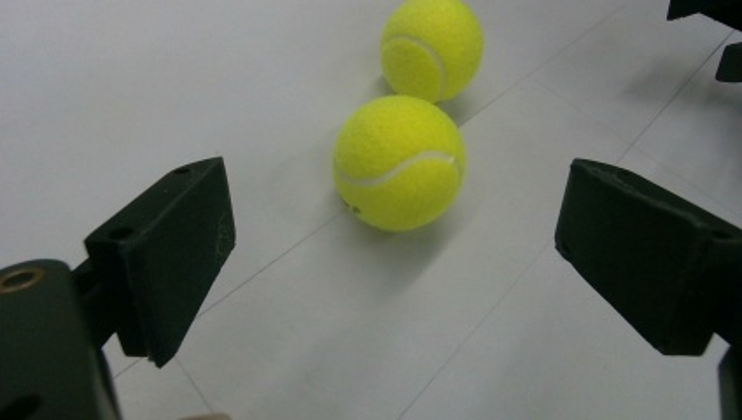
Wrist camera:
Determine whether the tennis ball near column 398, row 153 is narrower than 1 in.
no
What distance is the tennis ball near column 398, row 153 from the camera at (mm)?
about 161 mm
